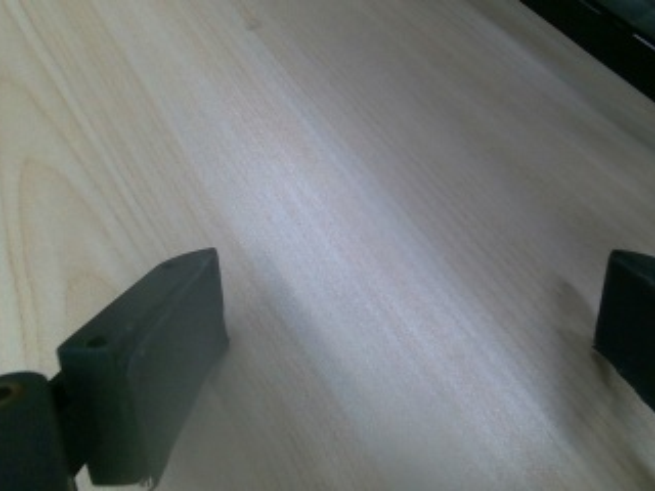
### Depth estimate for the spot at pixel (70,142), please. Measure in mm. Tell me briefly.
Approximately 137 mm.

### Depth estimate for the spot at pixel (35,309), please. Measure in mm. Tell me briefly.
Approximately 112 mm.

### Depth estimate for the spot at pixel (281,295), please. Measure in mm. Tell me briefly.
Approximately 108 mm.

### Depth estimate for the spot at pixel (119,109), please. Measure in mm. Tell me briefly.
Approximately 142 mm.

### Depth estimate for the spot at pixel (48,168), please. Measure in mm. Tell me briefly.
Approximately 133 mm.

